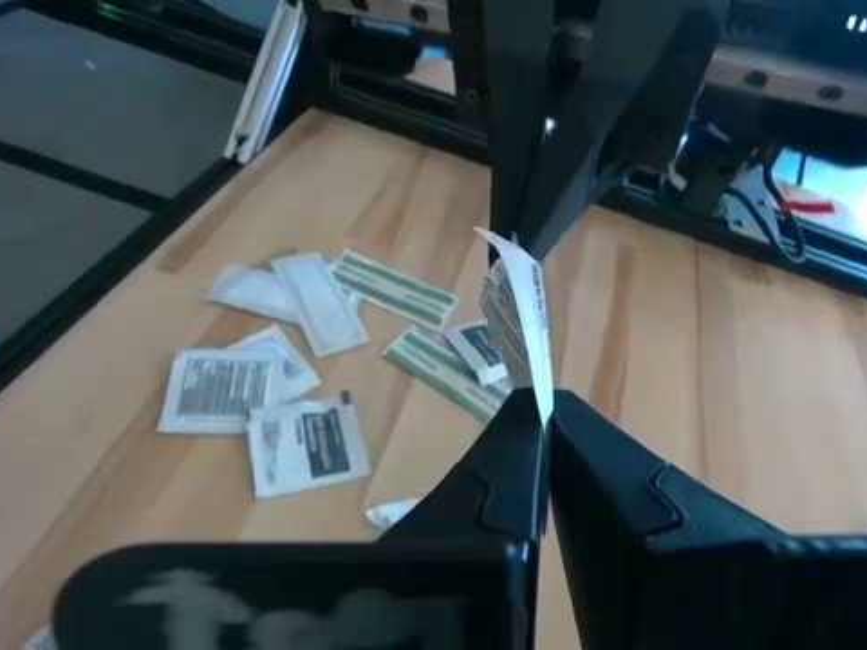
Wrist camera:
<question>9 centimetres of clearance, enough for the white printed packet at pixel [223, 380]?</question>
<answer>Yes</answer>
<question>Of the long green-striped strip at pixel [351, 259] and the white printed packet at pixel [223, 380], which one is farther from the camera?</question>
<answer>The long green-striped strip</answer>
